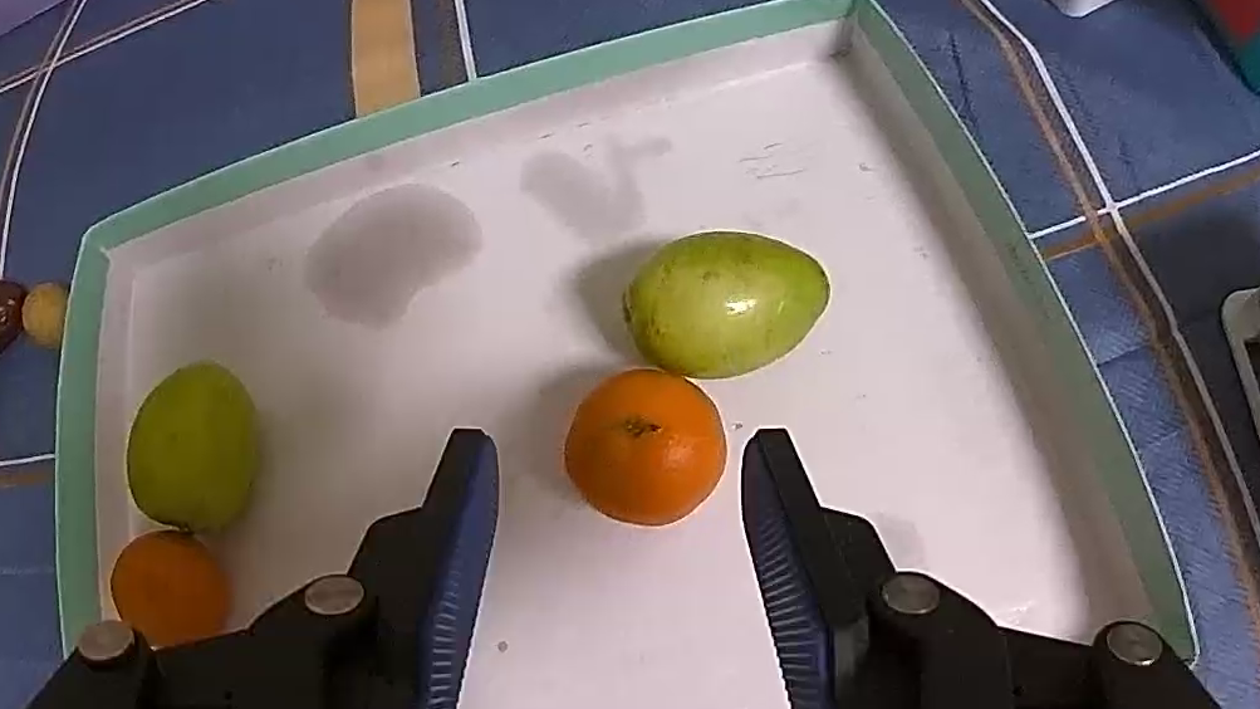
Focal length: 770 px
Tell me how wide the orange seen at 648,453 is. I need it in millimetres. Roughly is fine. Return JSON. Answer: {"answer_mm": 37}
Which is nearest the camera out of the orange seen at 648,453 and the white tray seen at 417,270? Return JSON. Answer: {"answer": "orange"}
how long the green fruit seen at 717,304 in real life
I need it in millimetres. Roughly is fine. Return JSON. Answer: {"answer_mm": 51}
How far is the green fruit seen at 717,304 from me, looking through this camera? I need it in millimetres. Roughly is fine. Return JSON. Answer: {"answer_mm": 185}
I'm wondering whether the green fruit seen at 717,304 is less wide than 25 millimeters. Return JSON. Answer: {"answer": false}
